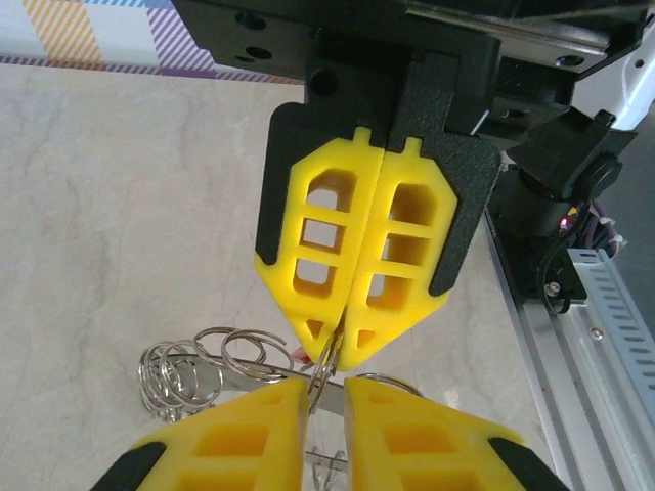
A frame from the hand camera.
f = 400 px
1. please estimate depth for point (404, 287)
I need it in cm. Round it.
Roughly 10 centimeters.
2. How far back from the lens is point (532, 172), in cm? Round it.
Roughly 36 centimeters.
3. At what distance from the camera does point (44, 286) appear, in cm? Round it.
Roughly 36 centimeters.
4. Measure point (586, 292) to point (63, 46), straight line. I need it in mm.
Roughly 785 millimeters.
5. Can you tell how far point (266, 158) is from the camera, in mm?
Roughly 90 millimeters.
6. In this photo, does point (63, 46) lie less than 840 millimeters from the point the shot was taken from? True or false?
True.
